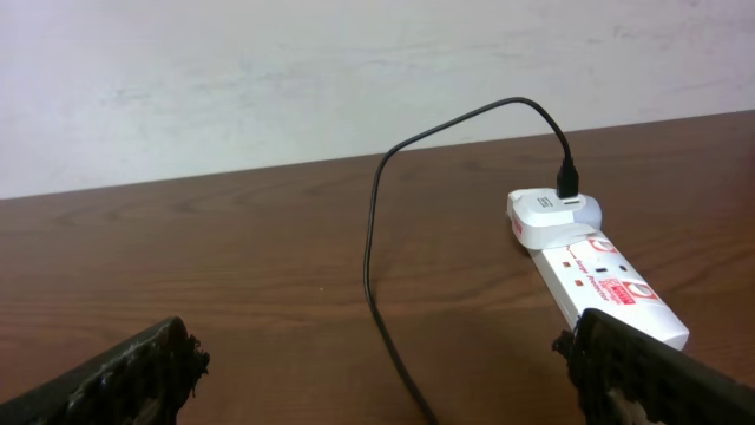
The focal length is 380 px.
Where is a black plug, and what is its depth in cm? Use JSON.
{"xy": [568, 181], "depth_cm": 33.3}
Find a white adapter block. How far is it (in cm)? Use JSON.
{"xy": [593, 281], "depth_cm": 29.3}
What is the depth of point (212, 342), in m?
0.328
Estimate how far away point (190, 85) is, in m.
0.573
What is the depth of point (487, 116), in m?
0.576
